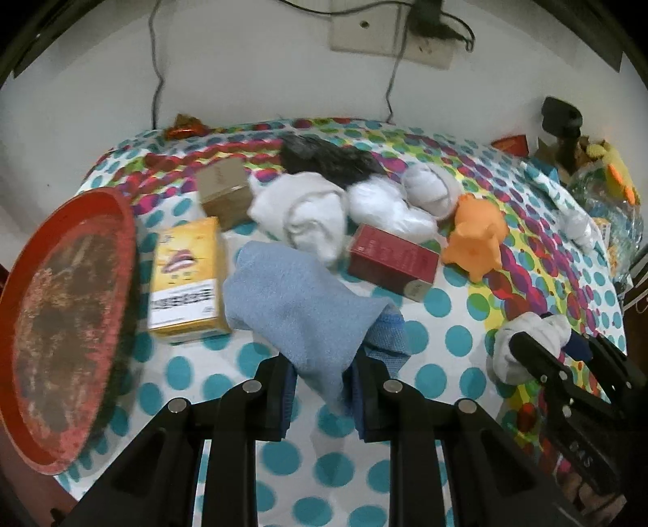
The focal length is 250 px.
Input: Point [178, 395] — depth?
Output: 0.136 metres
Input: Any idea how far point [144, 327] is from point [278, 85]?
Output: 0.343 metres
Input: By what amount is point [517, 139] deeper than point [144, 327]?
Output: 0.139 metres
Input: Tell me the distance from the viewpoint to point [278, 85].
Output: 0.277 metres
Input: Tell me which of point [268, 93] and point [190, 317] is more distant from the lens.
Output: point [268, 93]
